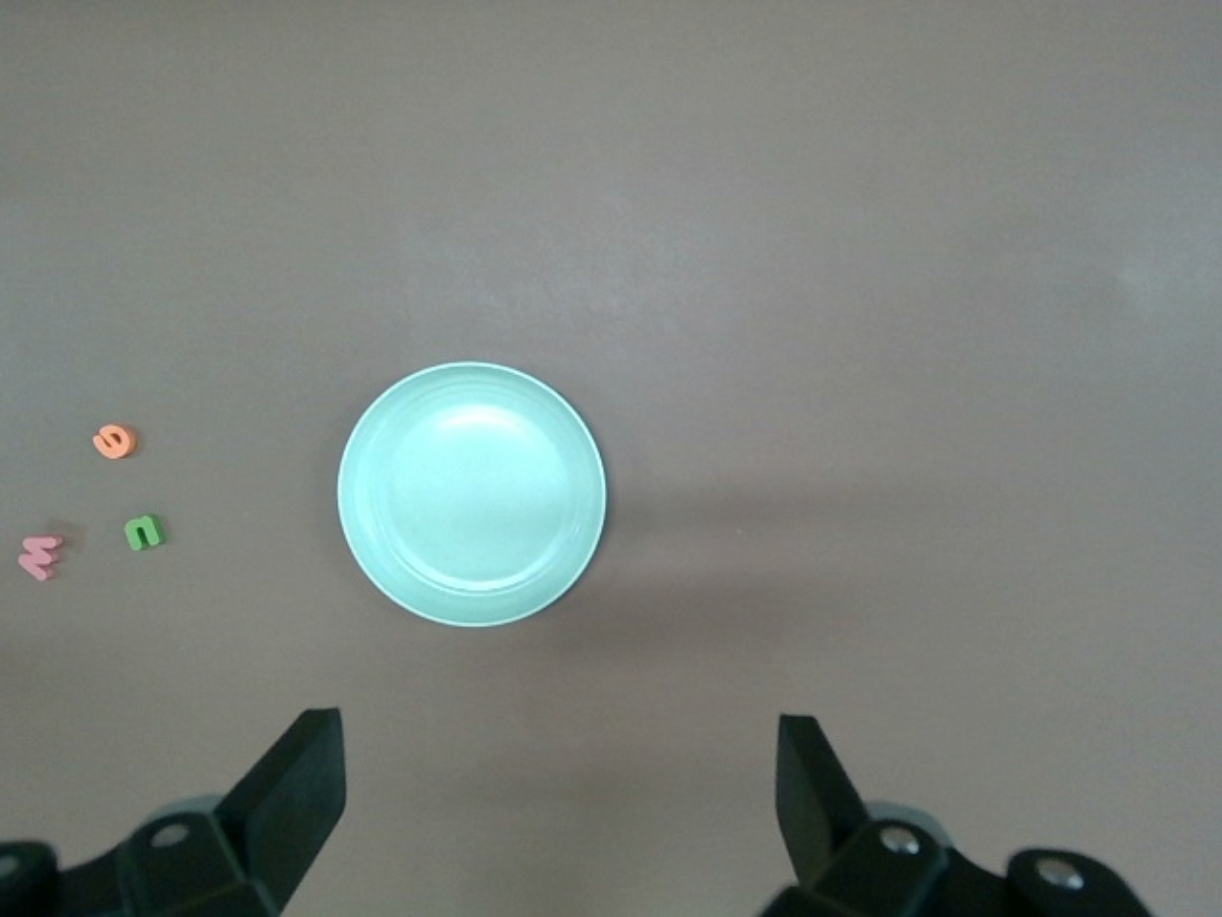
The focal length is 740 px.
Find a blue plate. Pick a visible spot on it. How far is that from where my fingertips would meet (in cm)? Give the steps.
Where the fingertips would meet: at (567, 730), depth ~ 16.4 cm
Blue plate: at (472, 482), depth ~ 56.8 cm
Forward = object depth - fingertip depth = 56.8 - 16.4 = 40.4 cm
Right of the fingertips ~ -9.9 cm
Down from the fingertips ~ -4.4 cm
Distance = sqrt(forward**2 + right**2 + down**2) = sqrt(40.4**2 + (-9.9)**2 + (-4.4)**2) = 41.8 cm
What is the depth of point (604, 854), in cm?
59.8
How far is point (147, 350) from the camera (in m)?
0.559
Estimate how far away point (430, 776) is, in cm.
59.2
